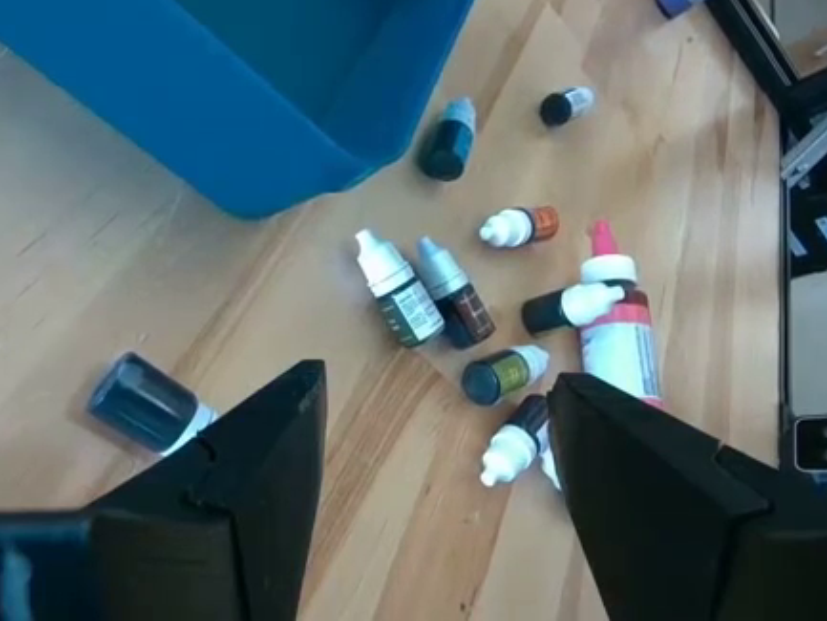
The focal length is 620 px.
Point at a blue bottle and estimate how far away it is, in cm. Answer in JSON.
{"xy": [144, 402], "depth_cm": 16.9}
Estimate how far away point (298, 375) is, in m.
0.097
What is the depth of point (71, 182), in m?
0.191
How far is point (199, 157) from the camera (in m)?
0.197
